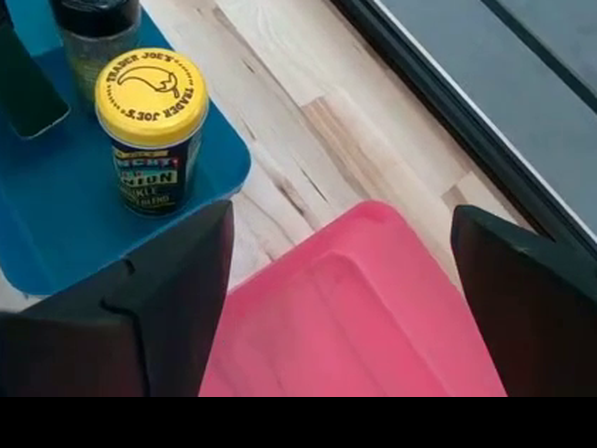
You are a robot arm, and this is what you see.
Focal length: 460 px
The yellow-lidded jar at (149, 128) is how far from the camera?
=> 199 millimetres
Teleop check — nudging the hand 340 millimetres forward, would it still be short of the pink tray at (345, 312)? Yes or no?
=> no
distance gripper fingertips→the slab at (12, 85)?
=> 224 millimetres
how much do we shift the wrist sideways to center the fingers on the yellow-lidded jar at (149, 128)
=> 77 millimetres left
